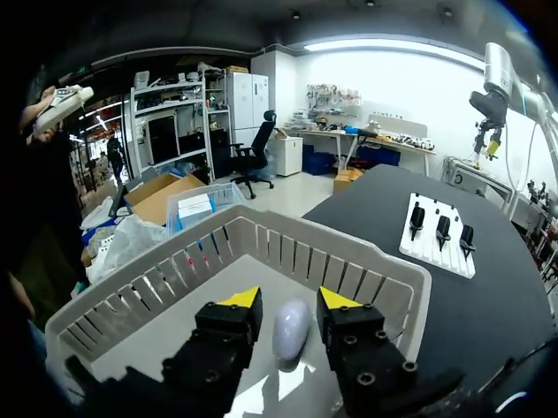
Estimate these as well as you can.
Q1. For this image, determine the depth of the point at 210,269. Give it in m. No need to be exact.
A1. That's 0.23m.

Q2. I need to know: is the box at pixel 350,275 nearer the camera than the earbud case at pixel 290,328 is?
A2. no

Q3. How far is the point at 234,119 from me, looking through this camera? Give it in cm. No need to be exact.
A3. It's roughly 287cm from the lens.

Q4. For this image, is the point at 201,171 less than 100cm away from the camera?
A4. no

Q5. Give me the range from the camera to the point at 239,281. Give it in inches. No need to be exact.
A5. 9in.

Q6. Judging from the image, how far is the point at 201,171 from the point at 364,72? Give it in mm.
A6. Around 3274mm.

